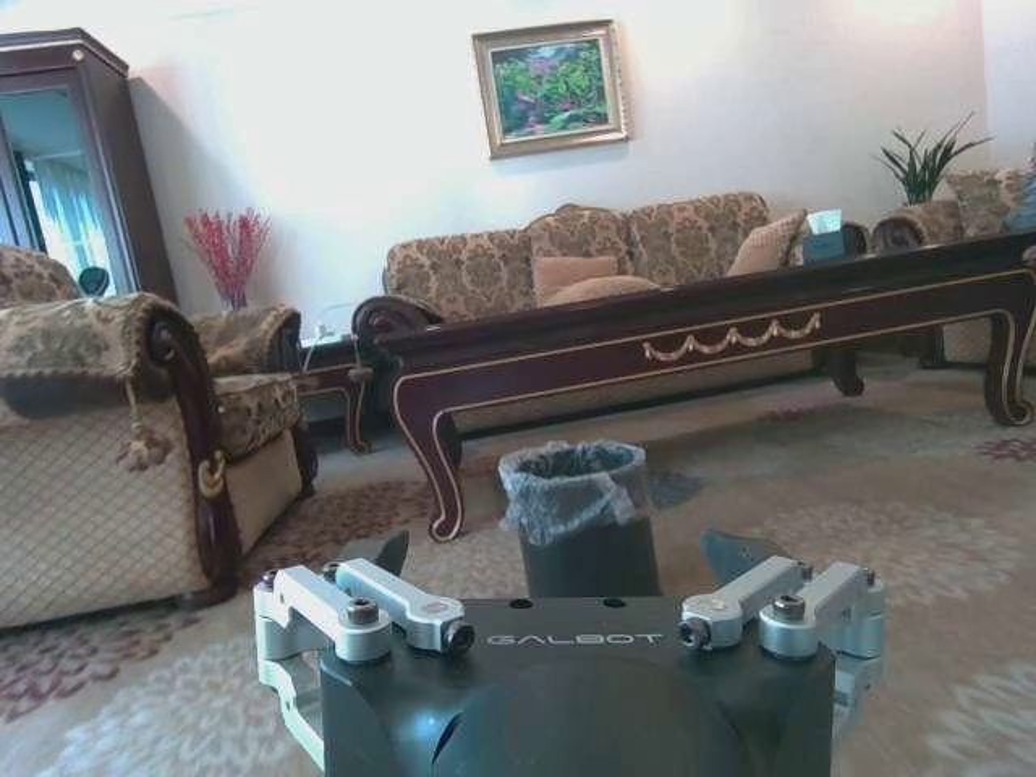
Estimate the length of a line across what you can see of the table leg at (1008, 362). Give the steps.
Real size ≈ 29.5 cm
Endpoints: (1008, 314), (1008, 424)
Size in pixels = 424 − 314 = 110 px
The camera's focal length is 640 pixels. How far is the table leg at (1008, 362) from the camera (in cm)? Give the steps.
Depth = focal length × real size / size in pixels = 640 × 29.5 / 110 = 171.6 cm
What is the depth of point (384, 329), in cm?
262.8
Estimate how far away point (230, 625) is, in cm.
127.0
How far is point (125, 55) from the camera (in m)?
3.33
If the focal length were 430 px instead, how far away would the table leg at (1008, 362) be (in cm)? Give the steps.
Depth = focal length × real size / size in pixels = 430 × 29.5 / 110 = 115.3 cm
